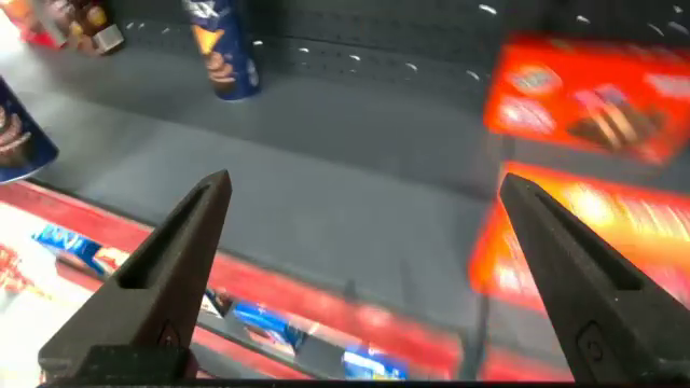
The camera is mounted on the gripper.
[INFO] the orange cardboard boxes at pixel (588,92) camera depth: 37cm.
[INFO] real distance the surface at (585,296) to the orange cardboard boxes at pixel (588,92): 38cm.
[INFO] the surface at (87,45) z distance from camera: 57cm.
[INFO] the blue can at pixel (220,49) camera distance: 42cm.
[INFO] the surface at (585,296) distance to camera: 8cm.
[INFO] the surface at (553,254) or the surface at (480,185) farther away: The surface at (480,185).
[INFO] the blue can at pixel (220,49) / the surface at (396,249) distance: 32cm.
